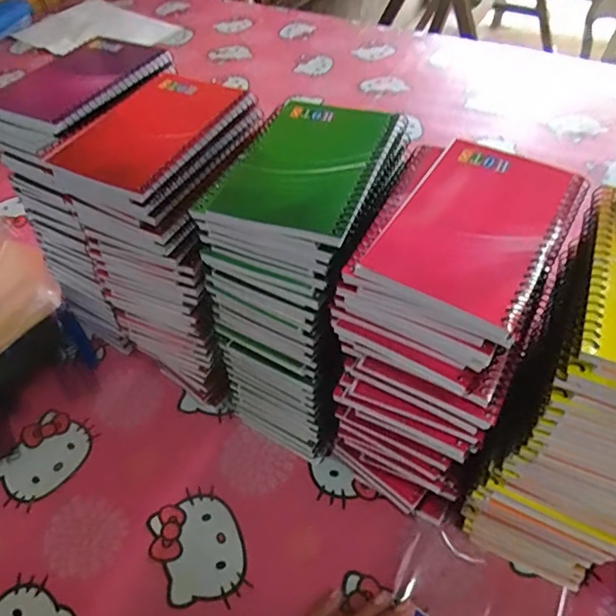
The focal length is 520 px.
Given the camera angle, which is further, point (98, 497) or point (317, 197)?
point (98, 497)

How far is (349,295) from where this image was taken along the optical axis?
0.925 feet

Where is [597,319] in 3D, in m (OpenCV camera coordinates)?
(0.135, 0.005, 0.243)

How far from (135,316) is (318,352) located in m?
0.187

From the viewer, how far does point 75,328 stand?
1.892 feet

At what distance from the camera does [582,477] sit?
0.957 feet

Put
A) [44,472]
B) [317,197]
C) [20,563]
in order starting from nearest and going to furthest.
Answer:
[317,197], [20,563], [44,472]

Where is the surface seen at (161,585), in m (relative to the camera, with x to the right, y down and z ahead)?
(-0.114, 0.217, 0.406)

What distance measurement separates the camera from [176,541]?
426mm

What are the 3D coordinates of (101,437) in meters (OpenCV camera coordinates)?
(-0.194, 0.122, 0.488)

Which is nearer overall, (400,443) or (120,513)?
(400,443)

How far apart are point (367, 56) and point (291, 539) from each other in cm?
86.6

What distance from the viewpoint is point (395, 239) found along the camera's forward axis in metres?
0.266

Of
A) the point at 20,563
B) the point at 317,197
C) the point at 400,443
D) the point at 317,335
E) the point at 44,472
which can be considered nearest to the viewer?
the point at 317,197

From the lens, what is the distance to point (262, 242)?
298 millimetres

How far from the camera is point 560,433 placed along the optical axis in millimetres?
272

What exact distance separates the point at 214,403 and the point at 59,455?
5.76 inches

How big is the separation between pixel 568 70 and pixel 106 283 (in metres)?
0.900

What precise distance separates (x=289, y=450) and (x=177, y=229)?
0.758ft

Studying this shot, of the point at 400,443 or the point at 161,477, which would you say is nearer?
the point at 400,443

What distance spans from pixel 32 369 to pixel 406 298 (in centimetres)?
40.6

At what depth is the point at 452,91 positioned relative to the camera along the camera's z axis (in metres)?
0.882

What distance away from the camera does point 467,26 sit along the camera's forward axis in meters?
2.140
